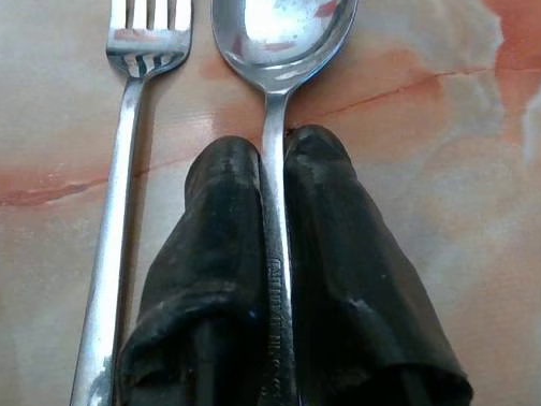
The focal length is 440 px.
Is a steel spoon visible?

Yes.

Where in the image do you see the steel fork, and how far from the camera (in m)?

(131, 118), 0.113 m

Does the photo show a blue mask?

No.

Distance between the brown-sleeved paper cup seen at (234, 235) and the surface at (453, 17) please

Brown-sleeved paper cup not visible.

